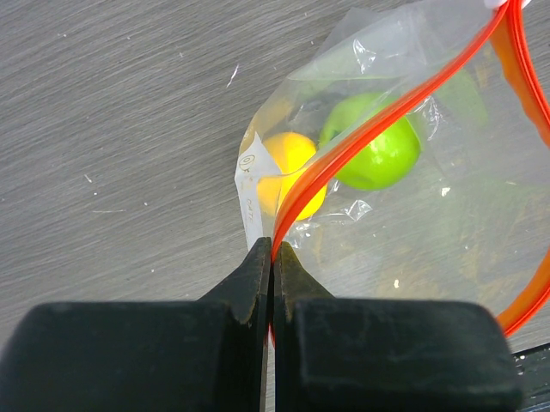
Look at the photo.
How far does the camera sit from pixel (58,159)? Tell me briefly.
It's about 35.3 cm away.

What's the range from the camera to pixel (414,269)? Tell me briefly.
Looks like 34.9 cm.

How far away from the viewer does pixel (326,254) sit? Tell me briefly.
About 35.2 cm.

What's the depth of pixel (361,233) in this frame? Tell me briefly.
Close to 34.7 cm.

